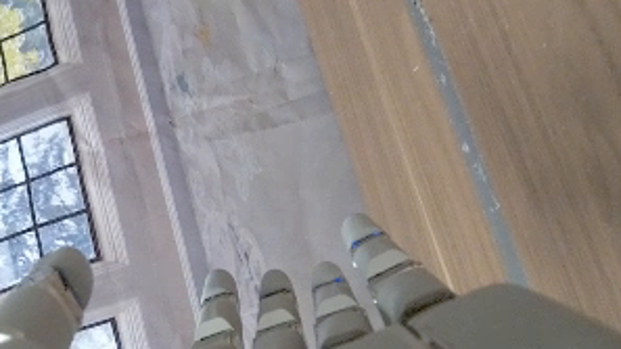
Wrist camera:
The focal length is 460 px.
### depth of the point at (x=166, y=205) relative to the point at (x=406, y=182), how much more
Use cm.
11.5cm

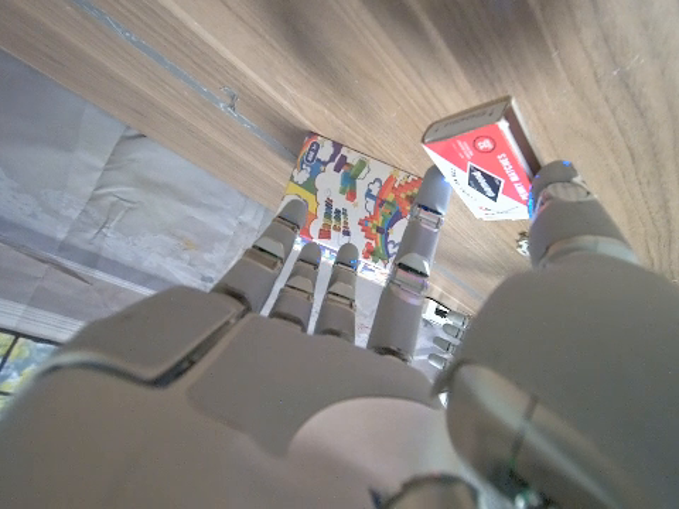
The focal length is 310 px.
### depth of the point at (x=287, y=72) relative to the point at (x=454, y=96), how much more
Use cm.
4.2cm

